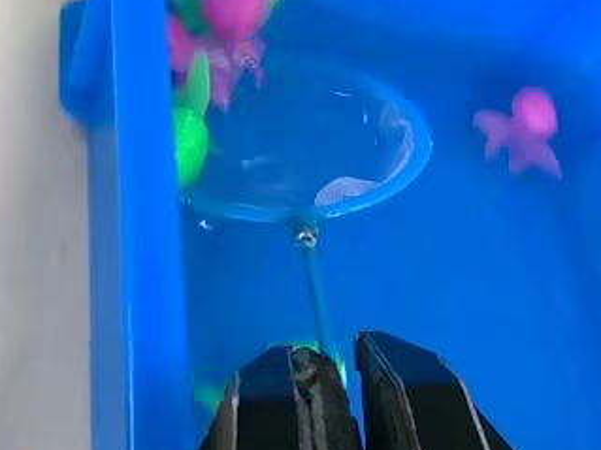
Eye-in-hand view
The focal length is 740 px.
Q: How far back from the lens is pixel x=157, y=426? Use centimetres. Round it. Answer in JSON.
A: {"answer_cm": 11}
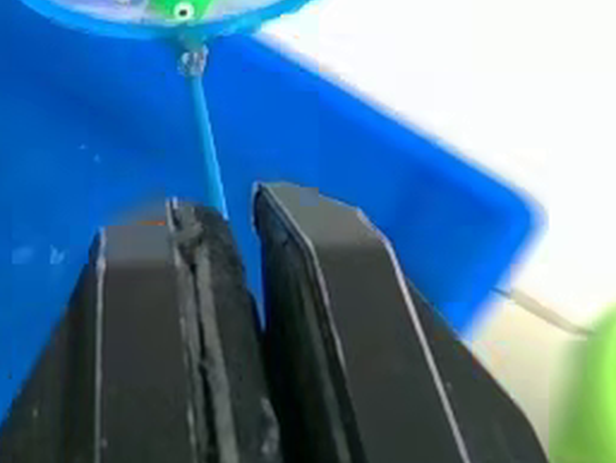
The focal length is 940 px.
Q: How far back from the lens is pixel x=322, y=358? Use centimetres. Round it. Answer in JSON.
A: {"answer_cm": 7}
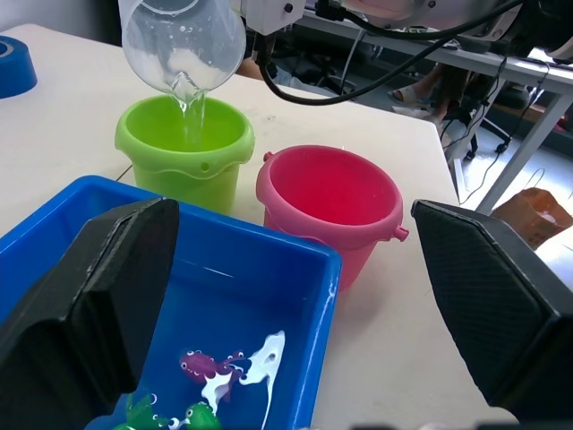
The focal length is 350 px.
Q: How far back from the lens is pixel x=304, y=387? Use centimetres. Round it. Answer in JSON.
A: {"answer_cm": 14}
